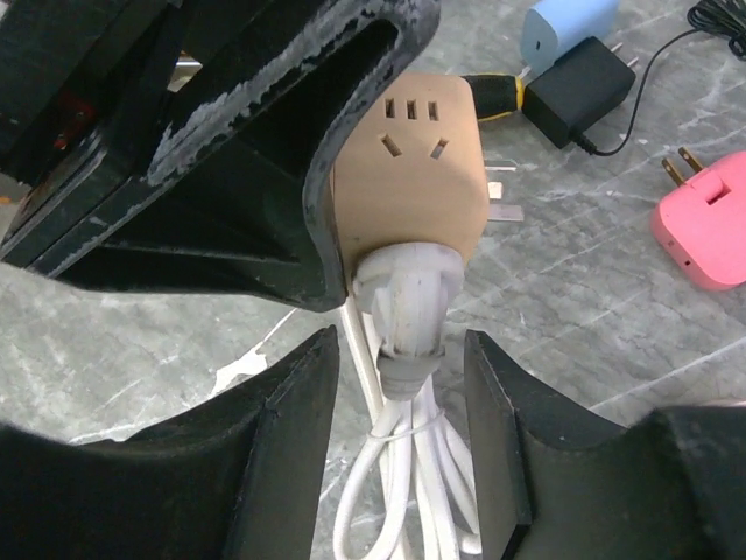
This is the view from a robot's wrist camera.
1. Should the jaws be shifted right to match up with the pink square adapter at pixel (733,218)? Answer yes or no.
Yes
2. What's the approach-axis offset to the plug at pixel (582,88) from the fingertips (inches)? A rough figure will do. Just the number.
7
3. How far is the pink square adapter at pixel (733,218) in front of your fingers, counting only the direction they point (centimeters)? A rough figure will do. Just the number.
10
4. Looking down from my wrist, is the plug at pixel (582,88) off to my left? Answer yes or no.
No
